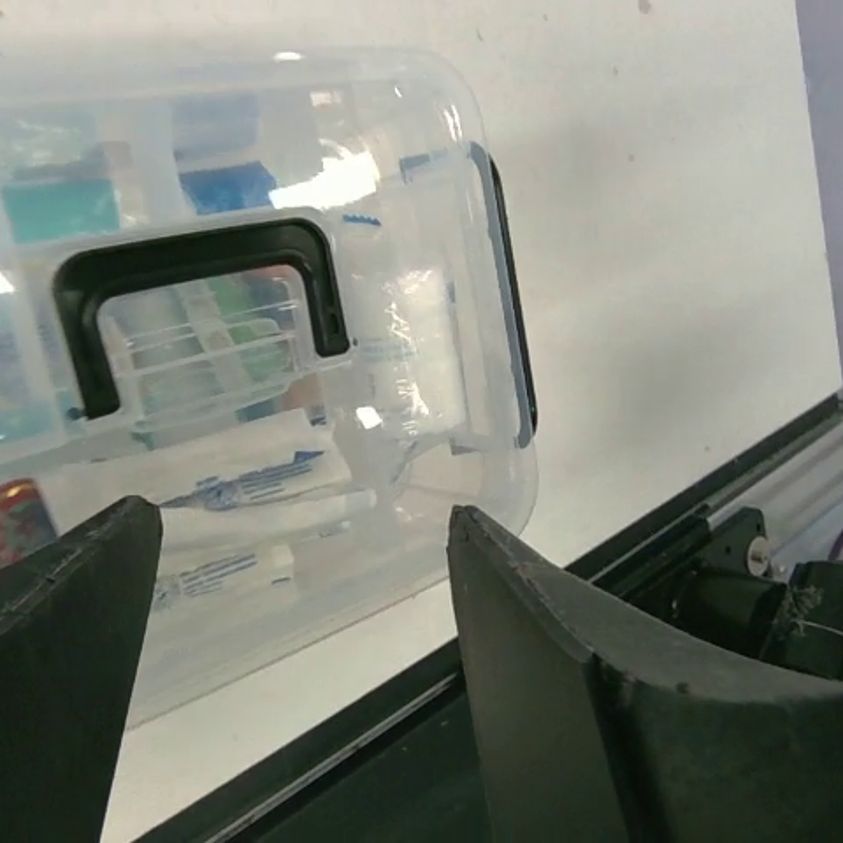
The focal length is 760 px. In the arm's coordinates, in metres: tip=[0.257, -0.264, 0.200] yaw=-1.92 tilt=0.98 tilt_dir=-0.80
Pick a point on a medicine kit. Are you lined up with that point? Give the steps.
Medicine kit: at (208, 264)
Spot straight below the gripper: (64, 454)
Gap right in the image ≈ 0.006 m
Gap up in the image ≈ 0.059 m
Image right, in the arm's axes = (cos(yaw), sin(yaw)) = (cos(-1.92), sin(-1.92)) = (-0.342, -0.940)
Image up, in the arm's axes = (-sin(yaw), cos(yaw)) = (0.940, -0.342)
Move = gap right × image right + gap up × image up = 0.006 × (-0.342, -0.940) + 0.059 × (0.940, -0.342) = (0.053, -0.026) m
Target = tip + move = (0.257, -0.264) + (0.053, -0.026) = (0.310, -0.290) m
Distance to move = √(0.053² + (-0.026)²) = 0.059 m
Lined up (within 0.02 m)? 0.059 ≥ 0.02, so no
